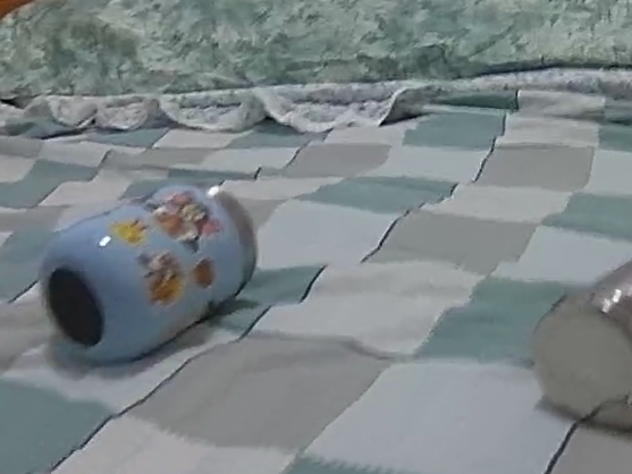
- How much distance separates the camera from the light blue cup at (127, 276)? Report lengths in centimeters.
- Roughly 42.1 centimeters from the viewpoint.
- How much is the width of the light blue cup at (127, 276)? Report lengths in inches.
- I'd say 3.1 inches.
